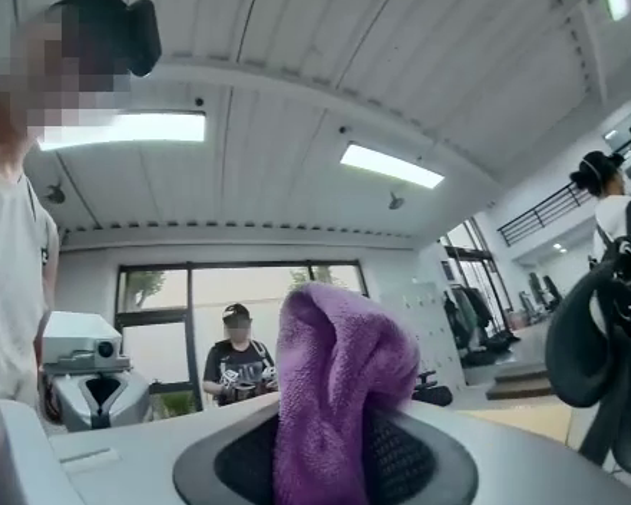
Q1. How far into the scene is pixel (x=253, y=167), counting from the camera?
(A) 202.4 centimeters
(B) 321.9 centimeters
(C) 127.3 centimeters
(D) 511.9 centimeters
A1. A

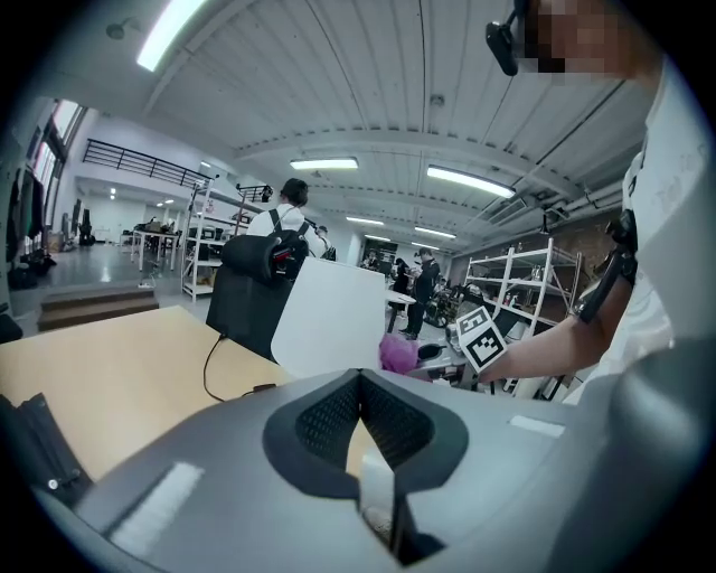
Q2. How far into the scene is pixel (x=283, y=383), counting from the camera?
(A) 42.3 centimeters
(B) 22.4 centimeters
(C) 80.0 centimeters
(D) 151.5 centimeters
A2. A

